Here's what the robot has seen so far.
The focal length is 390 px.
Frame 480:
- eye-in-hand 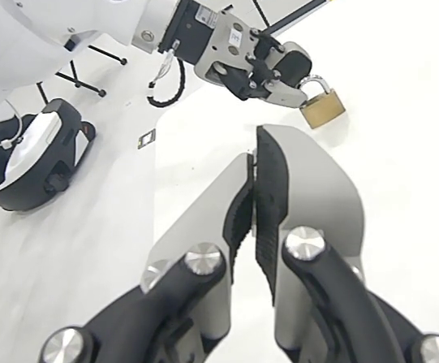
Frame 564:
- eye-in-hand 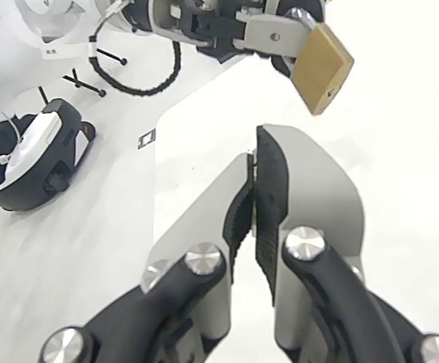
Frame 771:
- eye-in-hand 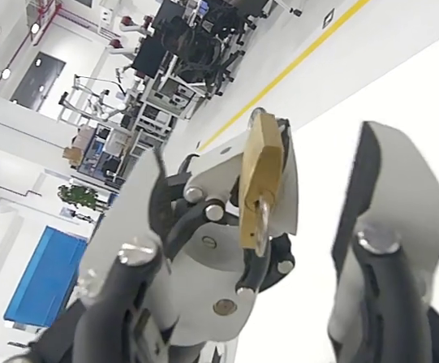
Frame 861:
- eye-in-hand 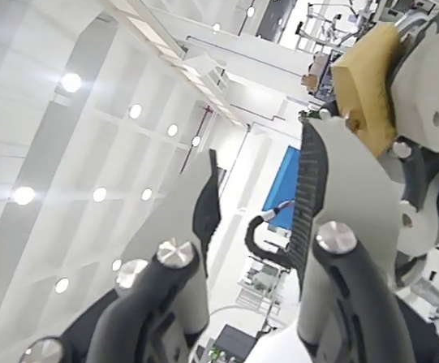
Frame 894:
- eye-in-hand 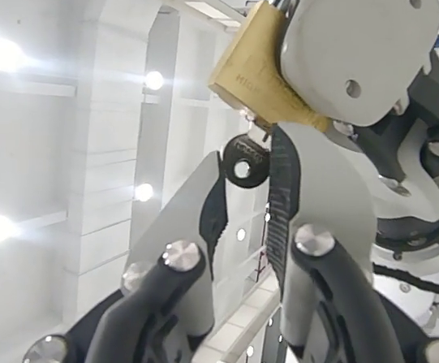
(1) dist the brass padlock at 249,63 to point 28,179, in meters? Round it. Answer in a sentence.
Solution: Measured in 3D, the distance from the brass padlock at 249,63 to point 28,179 is 3.8 metres.
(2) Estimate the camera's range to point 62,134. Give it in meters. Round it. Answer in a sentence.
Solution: By my estimate, point 62,134 is 3.7 metres from the camera.
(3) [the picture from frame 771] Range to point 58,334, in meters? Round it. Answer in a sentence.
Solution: The camera sees point 58,334 at a depth of 0.1 metres.
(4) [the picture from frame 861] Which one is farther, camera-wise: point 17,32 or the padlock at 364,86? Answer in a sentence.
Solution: Checking point 17,32 against the padlock at 364,86, the farther from the camera turns out to be point 17,32.
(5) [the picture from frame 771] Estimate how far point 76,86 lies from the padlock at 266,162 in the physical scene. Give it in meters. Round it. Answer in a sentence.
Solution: The 3D distance between the padlock at 266,162 and point 76,86 comes to 7.5 metres.
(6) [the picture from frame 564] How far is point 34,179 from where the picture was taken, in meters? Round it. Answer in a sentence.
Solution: The scene depth at point 34,179 is 2.3 metres.
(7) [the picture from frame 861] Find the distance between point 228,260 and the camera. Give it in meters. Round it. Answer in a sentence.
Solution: The distance between the lens and point 228,260 is 6.9 metres.
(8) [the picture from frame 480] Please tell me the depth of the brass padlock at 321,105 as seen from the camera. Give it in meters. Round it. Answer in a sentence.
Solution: Along the camera's viewing axis, the brass padlock at 321,105 is 0.4 metres out.
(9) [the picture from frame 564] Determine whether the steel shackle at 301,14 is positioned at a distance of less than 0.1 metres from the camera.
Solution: No
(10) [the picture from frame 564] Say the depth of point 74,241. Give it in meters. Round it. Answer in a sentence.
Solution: By my estimate, point 74,241 is 1.9 metres from the camera.
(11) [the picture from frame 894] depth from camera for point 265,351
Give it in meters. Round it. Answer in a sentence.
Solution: The distance from the camera to point 265,351 is 6.6 metres.
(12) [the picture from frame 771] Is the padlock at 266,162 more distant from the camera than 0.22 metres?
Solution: No
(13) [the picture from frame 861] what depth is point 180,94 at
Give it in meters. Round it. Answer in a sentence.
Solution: The range from the camera to point 180,94 is 6.9 metres.
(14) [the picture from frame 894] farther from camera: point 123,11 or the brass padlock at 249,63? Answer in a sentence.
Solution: Ranking point 123,11 and the brass padlock at 249,63 by depth, the farther comes out as point 123,11.
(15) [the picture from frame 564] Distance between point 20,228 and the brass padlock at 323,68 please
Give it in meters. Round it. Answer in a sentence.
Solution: Going straight from point 20,228 to the brass padlock at 323,68 covers 2.5 metres.
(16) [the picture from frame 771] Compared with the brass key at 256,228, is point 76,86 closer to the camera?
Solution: No
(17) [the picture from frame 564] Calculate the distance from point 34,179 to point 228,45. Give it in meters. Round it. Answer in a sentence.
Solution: The distance from point 34,179 to point 228,45 is 2.3 metres.
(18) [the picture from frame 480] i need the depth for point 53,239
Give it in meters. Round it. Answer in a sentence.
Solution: The camera is separated from point 53,239 by 2.1 metres.
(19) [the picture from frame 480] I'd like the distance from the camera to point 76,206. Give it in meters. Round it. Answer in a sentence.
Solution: The range from the camera to point 76,206 is 2.1 metres.
